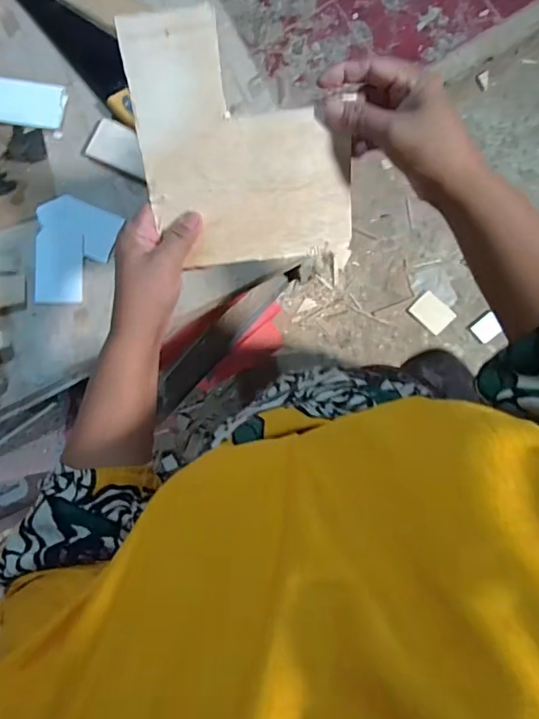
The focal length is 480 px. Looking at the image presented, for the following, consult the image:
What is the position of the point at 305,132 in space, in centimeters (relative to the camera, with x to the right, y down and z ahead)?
(2.8, -17.9, 36.7)

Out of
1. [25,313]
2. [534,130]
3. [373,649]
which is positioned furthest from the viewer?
[534,130]

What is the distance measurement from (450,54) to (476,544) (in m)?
1.306

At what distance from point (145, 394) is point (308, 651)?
254 mm

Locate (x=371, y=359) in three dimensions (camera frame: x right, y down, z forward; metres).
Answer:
(0.262, -0.007, 1.275)

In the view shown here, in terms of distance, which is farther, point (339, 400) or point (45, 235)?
point (45, 235)

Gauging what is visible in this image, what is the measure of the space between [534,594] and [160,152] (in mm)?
348

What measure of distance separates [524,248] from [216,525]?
27.4cm

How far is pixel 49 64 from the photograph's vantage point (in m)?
0.630

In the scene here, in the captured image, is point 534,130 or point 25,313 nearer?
point 25,313

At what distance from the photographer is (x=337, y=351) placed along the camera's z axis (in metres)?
1.298

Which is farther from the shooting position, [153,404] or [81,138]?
[81,138]

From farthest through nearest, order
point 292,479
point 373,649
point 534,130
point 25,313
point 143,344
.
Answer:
1. point 534,130
2. point 25,313
3. point 143,344
4. point 292,479
5. point 373,649

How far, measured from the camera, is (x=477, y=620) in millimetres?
175

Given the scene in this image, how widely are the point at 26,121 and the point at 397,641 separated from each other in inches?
28.44

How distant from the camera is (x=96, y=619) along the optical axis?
230 millimetres

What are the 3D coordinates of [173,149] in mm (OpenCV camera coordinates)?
(-76, -164, 358)

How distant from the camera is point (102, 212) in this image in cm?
60.8

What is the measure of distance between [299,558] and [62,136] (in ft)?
2.072

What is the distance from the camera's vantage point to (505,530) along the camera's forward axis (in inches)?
8.06

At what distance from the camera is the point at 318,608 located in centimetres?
19.9

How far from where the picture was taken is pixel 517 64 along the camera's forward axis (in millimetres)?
1225

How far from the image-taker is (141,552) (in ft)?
0.847
